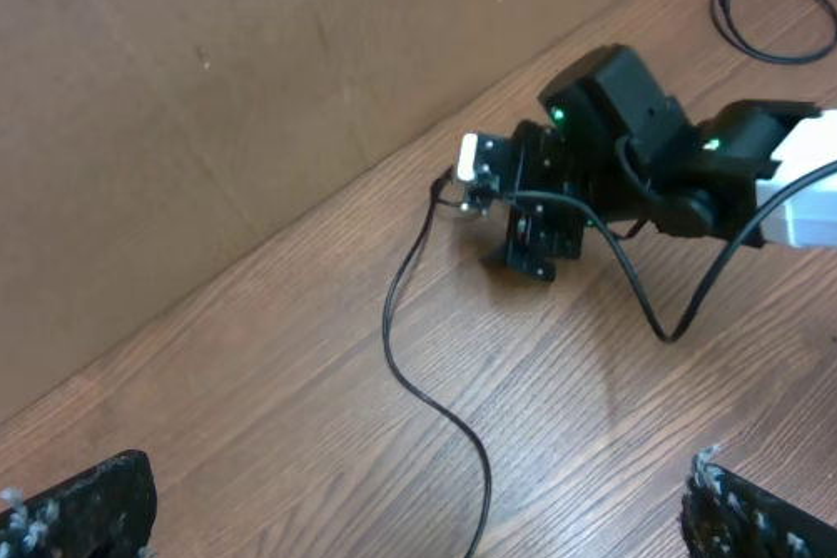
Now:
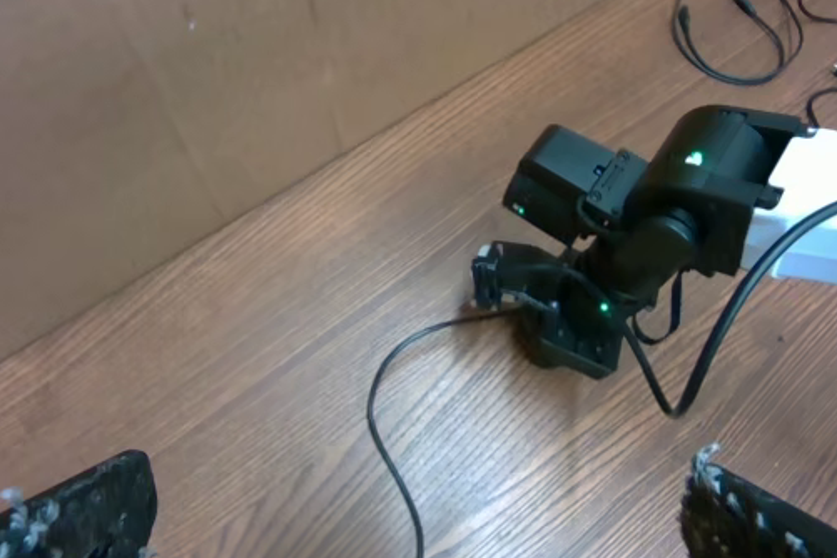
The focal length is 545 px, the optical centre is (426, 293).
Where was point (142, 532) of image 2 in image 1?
on the gripper
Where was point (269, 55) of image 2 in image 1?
[285, 83]
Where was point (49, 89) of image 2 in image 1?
[83, 136]
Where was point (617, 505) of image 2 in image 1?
[650, 517]
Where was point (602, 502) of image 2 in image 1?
[634, 513]
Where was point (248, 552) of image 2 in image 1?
[283, 556]
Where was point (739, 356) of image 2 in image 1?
[786, 359]
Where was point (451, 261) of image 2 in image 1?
[478, 269]
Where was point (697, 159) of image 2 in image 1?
moved
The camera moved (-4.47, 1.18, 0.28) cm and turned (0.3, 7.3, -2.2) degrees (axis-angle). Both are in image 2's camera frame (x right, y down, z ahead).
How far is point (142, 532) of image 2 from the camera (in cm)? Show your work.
Same point in image 1: it moves with the camera, so can't triangulate
Depth ≈ 9.3 cm
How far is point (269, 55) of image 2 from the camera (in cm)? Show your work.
Same point in image 1: (285, 83)
Lens distortion: small
Without the rotation = (285, 83) rotated by (-0.3, -7.3, 2.2) degrees = (217, 71)
Parallax in x = 217 - 269 = -52 px
Pixels from centre = 217 - 426 = -209 px
Depth = (focal length * move right - pixels from centre * move ahead) / parallax = (545 * (-4.47) - (-209) * 0.28) / (-52) = (-2436.15 - (-58.52)) / (-52) = -2377.63 / (-52) = 45.7 cm
